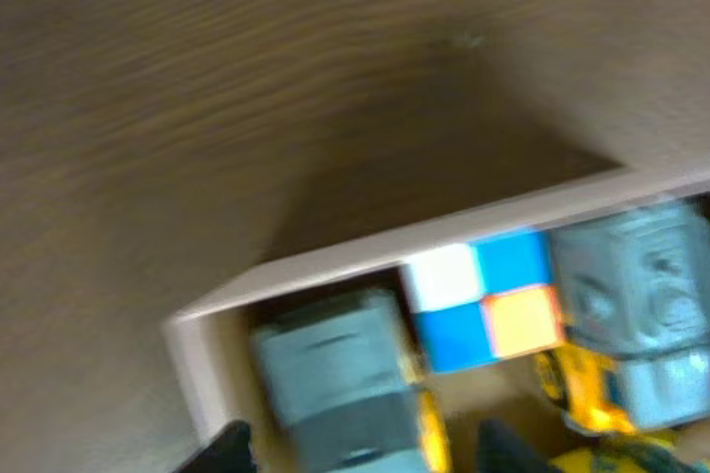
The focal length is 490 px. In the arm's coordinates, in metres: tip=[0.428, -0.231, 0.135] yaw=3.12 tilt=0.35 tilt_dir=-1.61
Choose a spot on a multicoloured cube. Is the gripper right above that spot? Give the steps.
Multicoloured cube: pixel (483, 303)
Where the gripper would land: (366, 345)
Gap right in the image ≈ 0.044 m
Gap up in the image ≈ 0.013 m
Image right, in the arm's axes = (cos(yaw), sin(yaw)) = (cos(3.12), sin(3.12)) = (-1.000, 0.022)
Image up, in the arm's axes = (-sin(yaw), cos(yaw)) = (-0.022, -1.000)
Move = gap right × image right + gap up × image up = 0.044 × (-1.000, 0.022) + 0.013 × (-0.022, -1.000) = (-0.044, -0.012) m
New position = tip + move = (0.428, -0.231) + (-0.044, -0.012) = (0.384, -0.243) m
Length of the move = √((-0.044)² + (-0.012)²) = 0.046 m
Lined up (within 0.02 m)? 0.046 ≥ 0.02, so no
